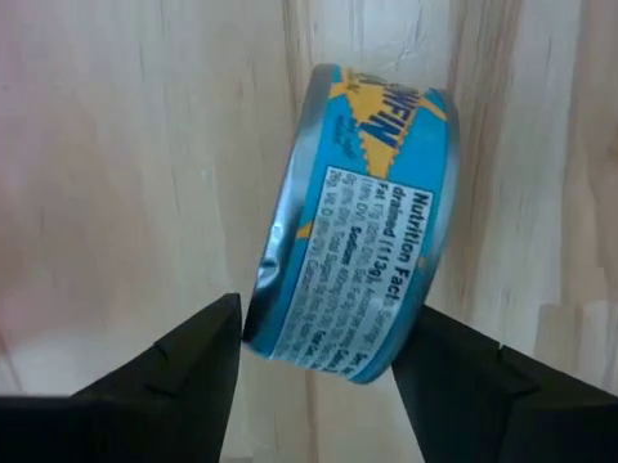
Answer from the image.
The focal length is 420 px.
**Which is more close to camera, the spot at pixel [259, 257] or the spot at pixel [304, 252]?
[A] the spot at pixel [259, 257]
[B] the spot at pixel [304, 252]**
[B] the spot at pixel [304, 252]

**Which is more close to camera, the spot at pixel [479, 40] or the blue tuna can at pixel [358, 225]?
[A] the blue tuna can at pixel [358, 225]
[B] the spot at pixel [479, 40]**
[A] the blue tuna can at pixel [358, 225]

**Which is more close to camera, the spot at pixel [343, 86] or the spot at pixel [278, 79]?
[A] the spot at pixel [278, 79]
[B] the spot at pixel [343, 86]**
[B] the spot at pixel [343, 86]

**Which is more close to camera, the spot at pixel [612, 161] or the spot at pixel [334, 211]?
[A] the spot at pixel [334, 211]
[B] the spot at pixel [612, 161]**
[A] the spot at pixel [334, 211]

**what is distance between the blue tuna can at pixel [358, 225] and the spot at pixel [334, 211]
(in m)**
0.005 meters

